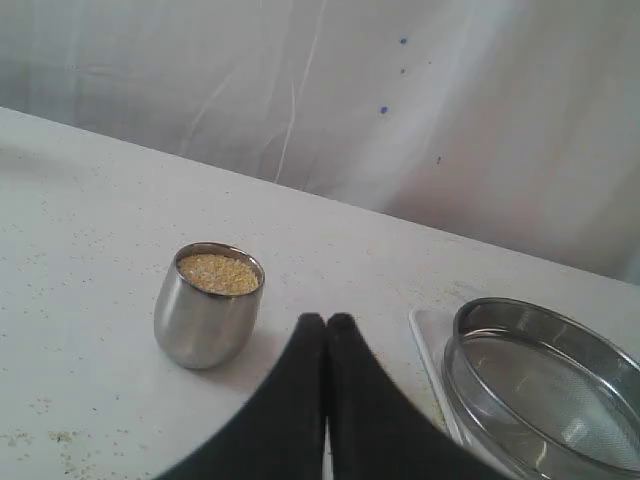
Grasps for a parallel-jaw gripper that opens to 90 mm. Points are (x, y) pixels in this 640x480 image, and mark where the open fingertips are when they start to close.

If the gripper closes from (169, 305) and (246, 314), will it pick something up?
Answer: No

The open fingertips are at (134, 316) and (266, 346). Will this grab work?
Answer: No

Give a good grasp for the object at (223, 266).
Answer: [[147, 292], [267, 323]]

